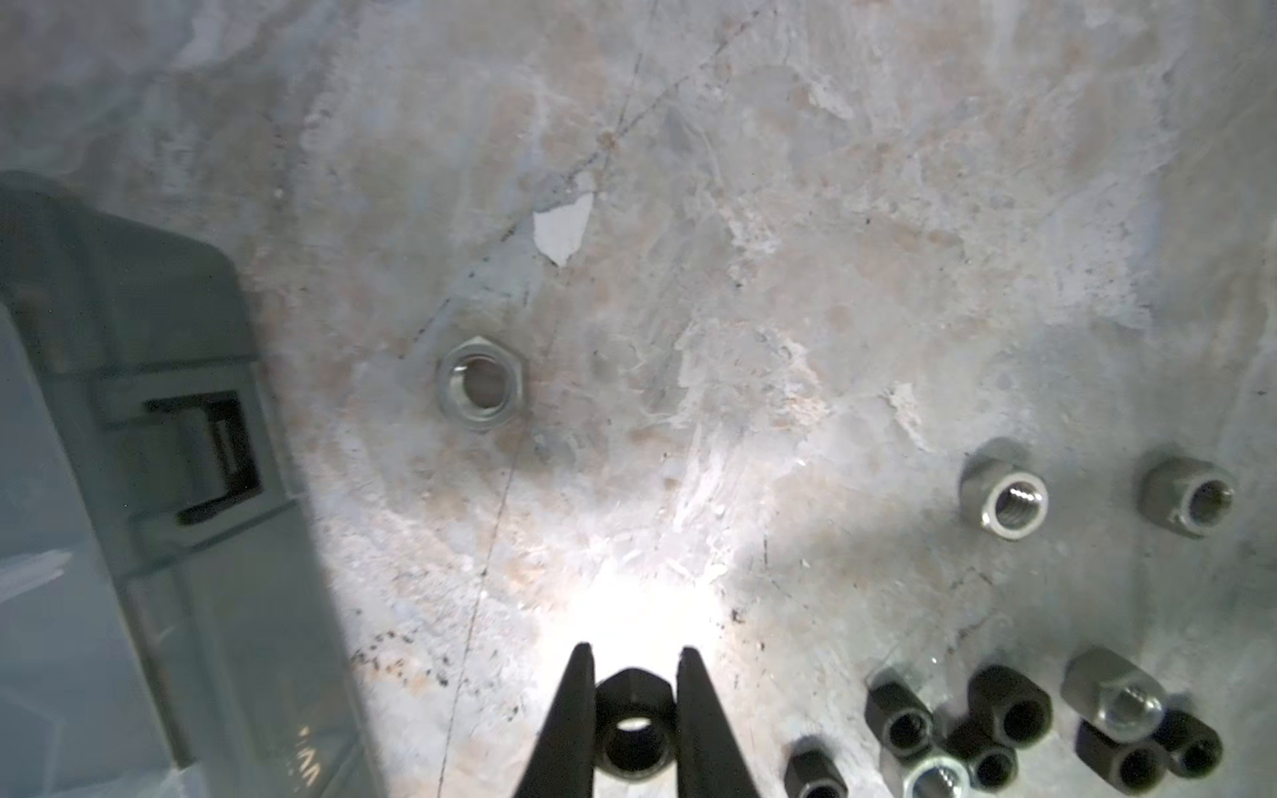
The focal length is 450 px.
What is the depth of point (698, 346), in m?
0.138
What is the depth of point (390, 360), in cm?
13.4
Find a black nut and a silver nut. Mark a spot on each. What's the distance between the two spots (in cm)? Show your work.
Black nut: pixel (1008, 702), depth ≈ 14.8 cm
Silver nut: pixel (1004, 494), depth ≈ 14.5 cm
Gap in the image plane ≈ 6.5 cm
Depth gap = 14.8 - 14.5 = 0.3 cm
Total distance = √(gap in the image plane² + depth gap²) = √(6.5² + 0.3²) = 6.5 cm
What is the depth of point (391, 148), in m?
0.126
